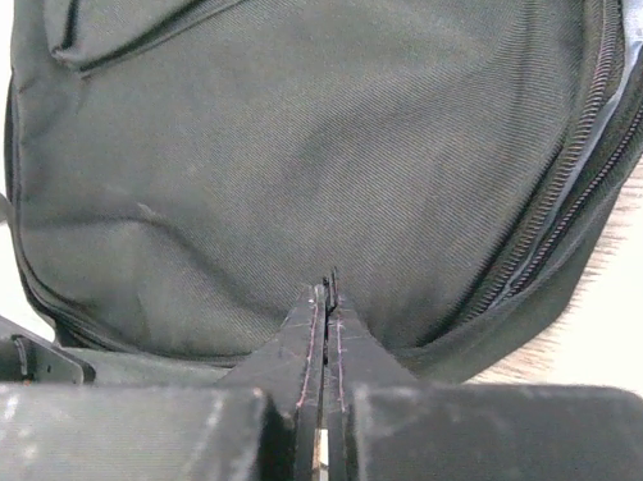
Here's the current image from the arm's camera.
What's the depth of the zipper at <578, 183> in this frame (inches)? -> Around 7.1in
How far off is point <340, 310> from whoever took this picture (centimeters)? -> Around 12.6cm
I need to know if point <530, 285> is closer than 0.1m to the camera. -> No
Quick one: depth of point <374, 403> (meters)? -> Around 0.034m
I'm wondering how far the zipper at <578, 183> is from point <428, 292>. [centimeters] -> Around 7.1cm
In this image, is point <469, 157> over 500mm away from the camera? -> No
